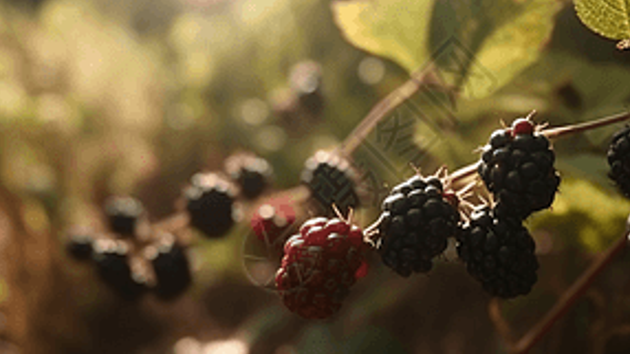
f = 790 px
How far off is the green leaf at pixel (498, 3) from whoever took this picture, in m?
0.211
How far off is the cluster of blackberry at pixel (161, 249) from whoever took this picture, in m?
0.241
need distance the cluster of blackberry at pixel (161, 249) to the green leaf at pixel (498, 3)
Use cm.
12.3
